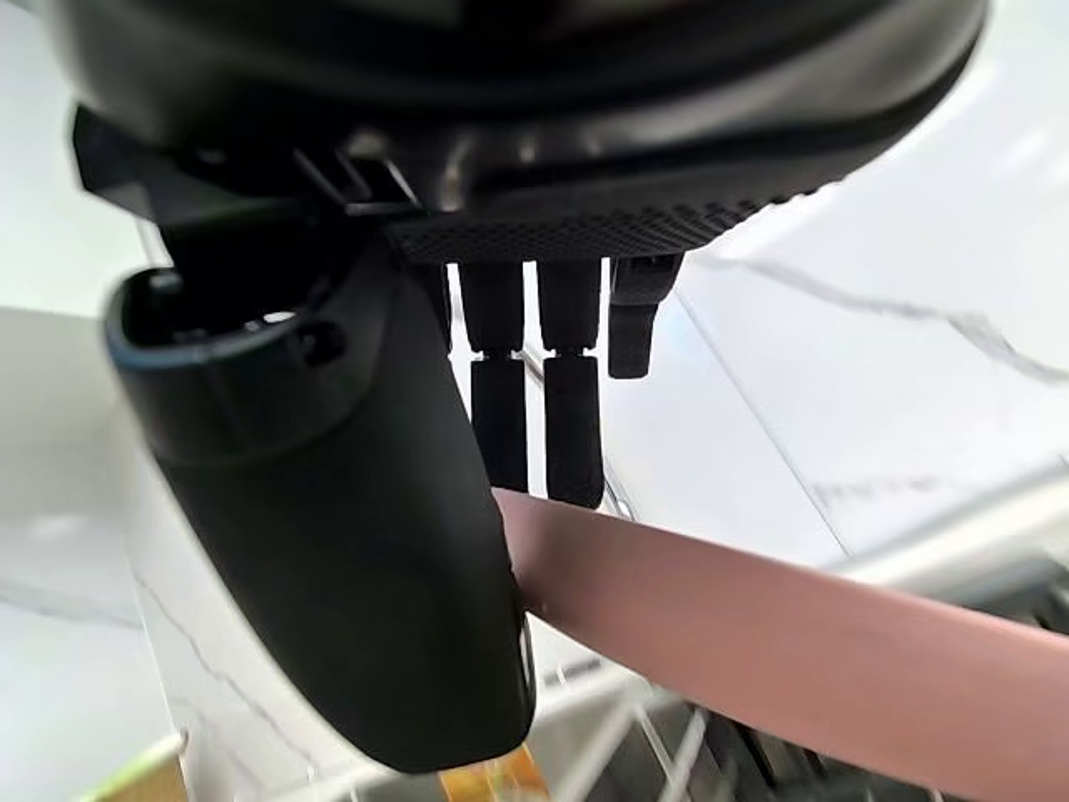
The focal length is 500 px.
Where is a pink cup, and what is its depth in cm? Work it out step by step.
Position in the image: (752, 642)
Edges: (758, 729), (802, 569)
Size in pixels = sqrt((802 - 758)^2 + (729 - 569)^2) = 166 px
Real size ≈ 2.3 cm
Depth = focal length * real size / size in pixels = 500 * 2.3 / 166 = 6.9 cm
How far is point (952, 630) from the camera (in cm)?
6.2
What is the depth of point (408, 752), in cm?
7.7
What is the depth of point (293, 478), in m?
0.05
